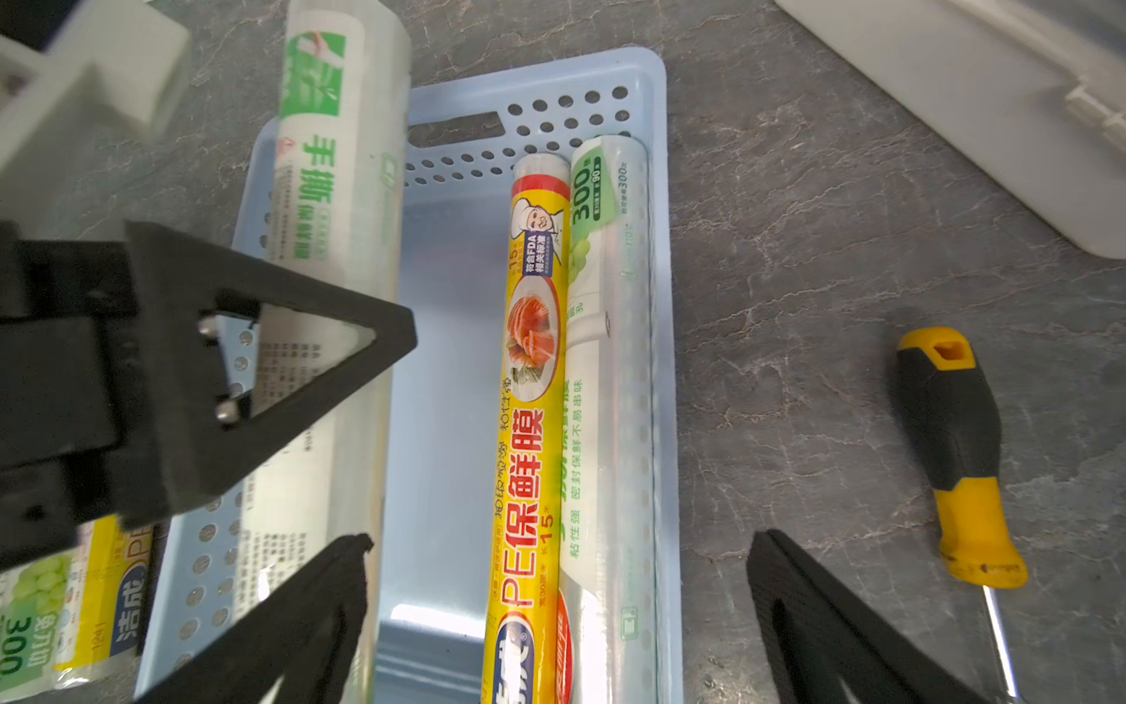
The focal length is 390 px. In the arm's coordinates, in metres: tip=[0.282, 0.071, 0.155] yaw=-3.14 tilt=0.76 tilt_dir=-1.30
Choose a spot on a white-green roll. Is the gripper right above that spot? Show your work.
White-green roll: pixel (607, 580)
Where the gripper would land: (607, 512)
Offset right in the picture ≈ -0.001 m
Offset up in the picture ≈ -0.029 m
Picture right, in the arm's axes = (cos(yaw), sin(yaw)) = (cos(-3.14), sin(-3.14)) = (-1.000, -0.002)
Picture up, in the arm's axes = (-sin(yaw), cos(yaw)) = (0.002, -1.000)
Move = offset right · picture right + offset up · picture up = -0.001 · (-1.000, -0.002) + (-0.029) · (0.002, -1.000) = (0.001, 0.029) m
Goal = tip + move = (0.282, 0.071) + (0.001, 0.029) = (0.283, 0.100) m
Distance to move = √(0.001² + 0.029²) = 0.029 m
Lined up (within 0.02 m)? 0.029 ≥ 0.02, so no
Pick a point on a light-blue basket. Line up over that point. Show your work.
Light-blue basket: pixel (569, 101)
Where the gripper would land: (607, 512)
Offset right in the picture ≈ -0.014 m
Offset up in the picture ≈ 0.206 m
Picture right, in the arm's axes = (cos(yaw), sin(yaw)) = (cos(-3.14), sin(-3.14)) = (-1.000, -0.002)
Picture up, in the arm's axes = (-sin(yaw), cos(yaw)) = (0.002, -1.000)
Move = offset right · picture right + offset up · picture up = -0.014 · (-1.000, -0.002) + 0.206 · (0.002, -1.000) = (0.014, -0.206) m
Goal = tip + move = (0.282, 0.071) + (0.014, -0.206) = (0.296, -0.135) m
Distance to move = √(0.014² + (-0.206)²) = 0.206 m
Lined up before moving (within 0.02 m)? 0.206 ≥ 0.02, so no
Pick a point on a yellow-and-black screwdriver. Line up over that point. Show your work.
Yellow-and-black screwdriver: pixel (952, 419)
Where the gripper would land: (607, 512)
Offset right in the picture ≈ 0.157 m
Offset up in the picture ≈ 0.042 m
Picture right, in the arm's axes = (cos(yaw), sin(yaw)) = (cos(-3.14), sin(-3.14)) = (-1.000, -0.002)
Picture up, in the arm's axes = (-sin(yaw), cos(yaw)) = (0.002, -1.000)
Move = offset right · picture right + offset up · picture up = 0.157 · (-1.000, -0.002) + 0.042 · (0.002, -1.000) = (-0.157, -0.042) m
Goal = tip + move = (0.282, 0.071) + (-0.157, -0.042) = (0.125, 0.029) m
Distance to move = √((-0.157)² + (-0.042)²) = 0.163 m
Lined up before moving (within 0.02 m)? 0.163 ≥ 0.02, so no
